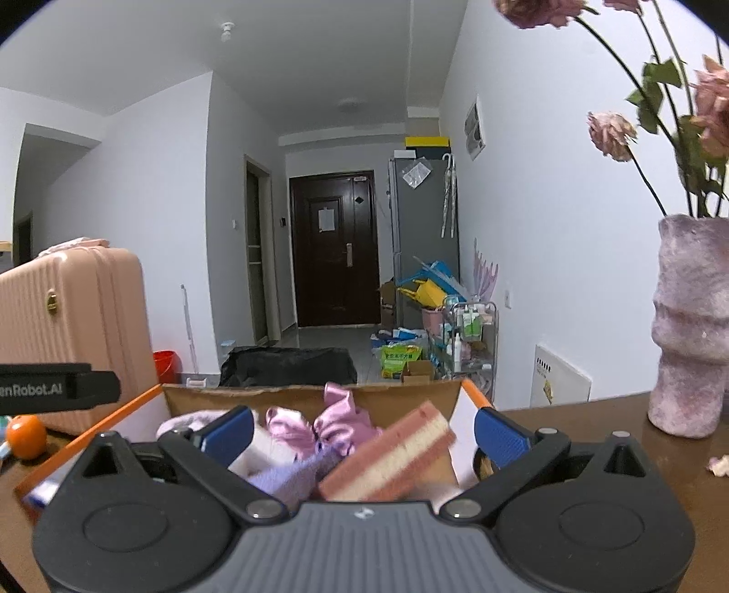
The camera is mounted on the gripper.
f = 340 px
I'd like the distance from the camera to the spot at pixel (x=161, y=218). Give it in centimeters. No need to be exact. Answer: 234 cm
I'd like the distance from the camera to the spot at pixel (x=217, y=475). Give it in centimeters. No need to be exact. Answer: 7 cm
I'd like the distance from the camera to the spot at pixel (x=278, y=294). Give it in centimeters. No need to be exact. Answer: 393 cm
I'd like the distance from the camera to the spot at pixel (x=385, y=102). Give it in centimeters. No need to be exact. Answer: 320 cm
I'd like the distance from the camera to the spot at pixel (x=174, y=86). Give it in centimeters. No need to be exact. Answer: 208 cm
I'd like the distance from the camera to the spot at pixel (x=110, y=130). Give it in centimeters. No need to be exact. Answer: 217 cm
